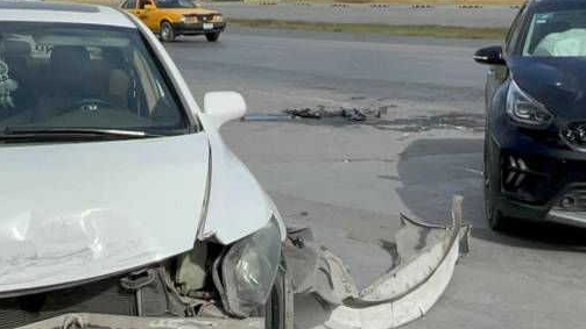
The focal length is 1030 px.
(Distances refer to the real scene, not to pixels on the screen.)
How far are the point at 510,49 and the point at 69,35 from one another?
388 cm

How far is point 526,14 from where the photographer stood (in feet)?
26.9

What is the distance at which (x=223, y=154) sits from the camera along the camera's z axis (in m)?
4.30

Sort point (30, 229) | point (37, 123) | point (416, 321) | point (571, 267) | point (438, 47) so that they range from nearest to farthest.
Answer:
point (30, 229), point (37, 123), point (416, 321), point (571, 267), point (438, 47)

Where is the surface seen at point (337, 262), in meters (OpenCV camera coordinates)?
(0.22, 0.48, 5.06)

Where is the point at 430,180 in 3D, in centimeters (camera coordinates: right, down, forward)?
(124, 15, 918)

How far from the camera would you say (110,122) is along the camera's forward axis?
4512 millimetres

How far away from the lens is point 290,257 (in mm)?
4762

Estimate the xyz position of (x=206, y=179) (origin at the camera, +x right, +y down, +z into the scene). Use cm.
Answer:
(-33, 6, 390)

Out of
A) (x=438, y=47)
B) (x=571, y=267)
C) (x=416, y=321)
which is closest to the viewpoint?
(x=416, y=321)

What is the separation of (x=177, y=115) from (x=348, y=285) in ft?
3.90

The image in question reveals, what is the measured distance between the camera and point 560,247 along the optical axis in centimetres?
675

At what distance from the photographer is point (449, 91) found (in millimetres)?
16956

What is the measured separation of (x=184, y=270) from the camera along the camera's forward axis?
12.1ft

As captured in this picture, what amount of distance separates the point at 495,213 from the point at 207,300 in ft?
12.1

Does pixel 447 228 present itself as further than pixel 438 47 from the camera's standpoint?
No

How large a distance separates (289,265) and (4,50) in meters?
1.72

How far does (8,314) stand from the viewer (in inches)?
135

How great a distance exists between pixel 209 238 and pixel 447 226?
3.51 meters

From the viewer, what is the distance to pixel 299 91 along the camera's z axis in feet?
57.4

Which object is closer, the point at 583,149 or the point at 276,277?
the point at 276,277

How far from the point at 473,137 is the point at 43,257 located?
8.93 meters

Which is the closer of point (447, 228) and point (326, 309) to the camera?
point (326, 309)
